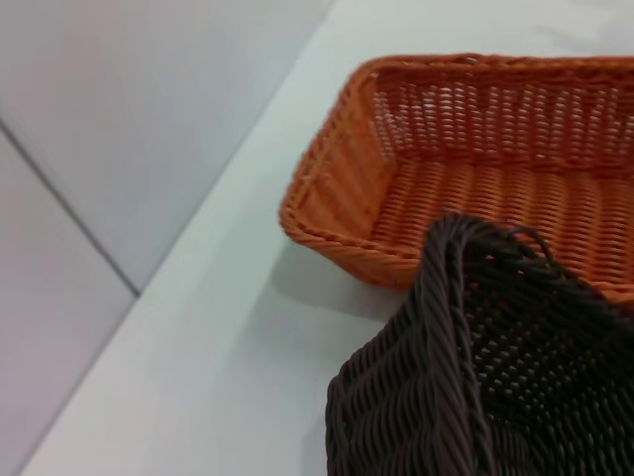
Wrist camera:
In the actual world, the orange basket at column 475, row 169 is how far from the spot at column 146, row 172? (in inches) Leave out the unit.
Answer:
12
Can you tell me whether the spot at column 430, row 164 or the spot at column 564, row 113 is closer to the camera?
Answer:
spot at column 564, row 113
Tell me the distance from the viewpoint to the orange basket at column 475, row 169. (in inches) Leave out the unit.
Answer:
23
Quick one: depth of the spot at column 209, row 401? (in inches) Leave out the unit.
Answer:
19
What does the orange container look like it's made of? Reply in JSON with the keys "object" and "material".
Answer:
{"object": "orange container", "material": "woven wicker or wicker-like plastic"}
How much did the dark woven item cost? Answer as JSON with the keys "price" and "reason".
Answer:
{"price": null, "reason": "I can't tell the price from a photo, and no price tag is visible."}
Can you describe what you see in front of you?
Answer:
I see two woven baskets, an orange one and a very dark one that is closer to me and partly in front of it. The orange basket rests on a plain white surface, and there is a pale grey panelled area on the left. Both baskets run past the edges of my view.
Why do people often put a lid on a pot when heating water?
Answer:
A lid keeps heat and steam in, so the water boils faster and uses less energy.
